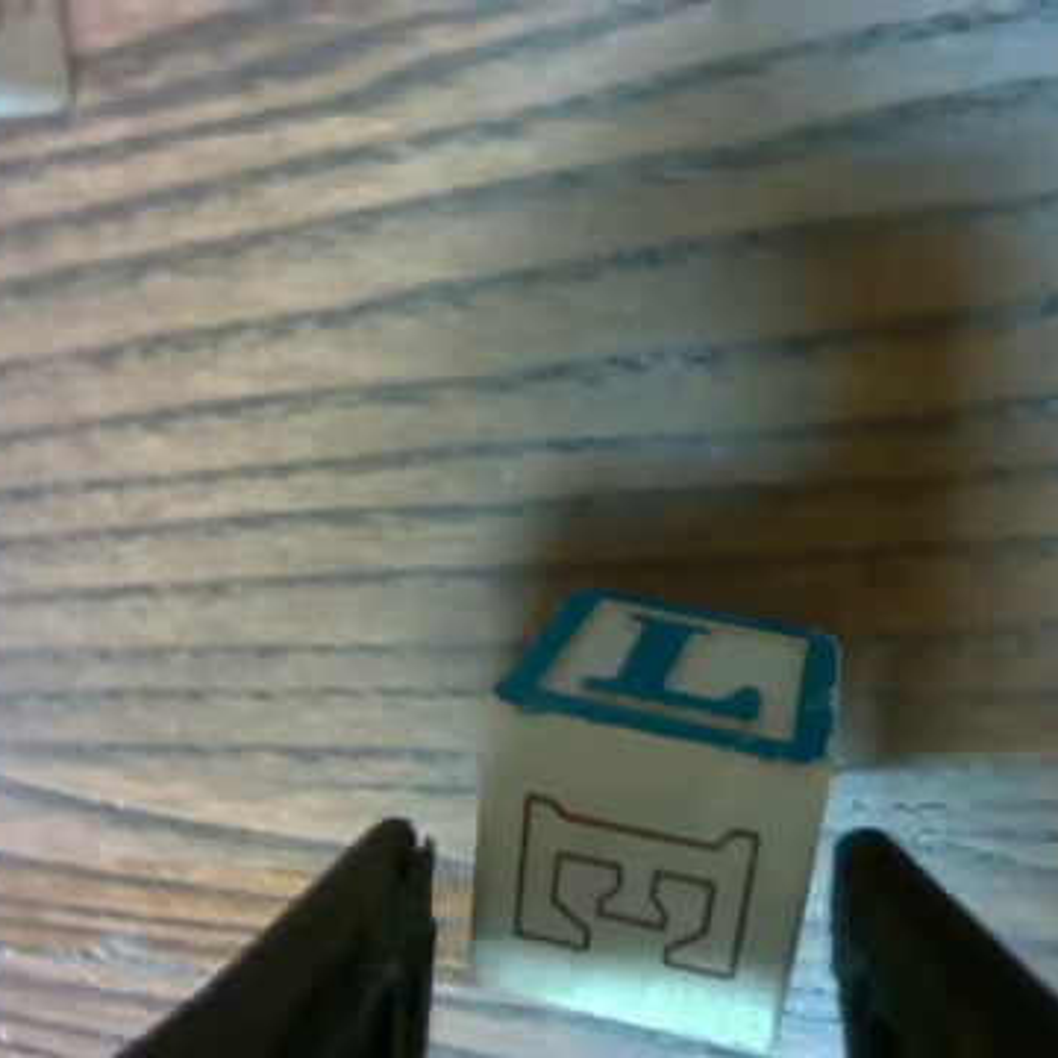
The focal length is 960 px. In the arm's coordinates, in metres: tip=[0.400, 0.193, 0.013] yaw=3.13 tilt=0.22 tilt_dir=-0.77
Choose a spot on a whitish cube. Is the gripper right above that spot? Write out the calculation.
Whitish cube: at (665, 794)
Spot straight below the gripper: (653, 875)
Error right in the picture: about 0.003 m
Error up in the picture: about 0.016 m
Picture right, in the arm's axes = (cos(yaw), sin(yaw)) = (cos(3.13), sin(3.13)) = (-1.000, 0.012)
Picture up, in the arm's axes = (-sin(yaw), cos(yaw)) = (-0.012, -1.000)
Move = error right * picture right + error up * picture up = 0.003 * (-1.000, 0.012) + 0.016 * (-0.012, -1.000) = (-0.003, -0.016) m
Target = tip + move = (0.400, 0.193) + (-0.003, -0.016) = (0.397, 0.177) m
Length of the move = sqrt((-0.003)^2 + (-0.016)^2) = 0.016 m
Lined up (within 0.02 m)? 0.016 < 0.02, so yes
